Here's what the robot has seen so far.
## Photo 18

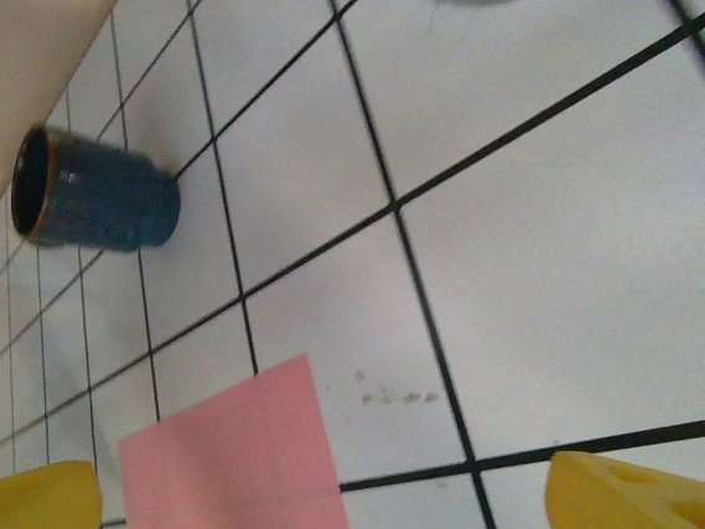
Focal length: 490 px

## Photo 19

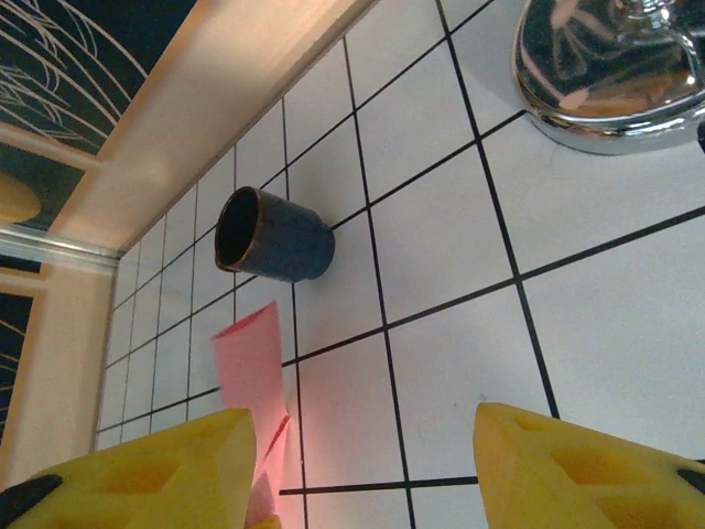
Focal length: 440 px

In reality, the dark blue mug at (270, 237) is 6.0 cm wide.
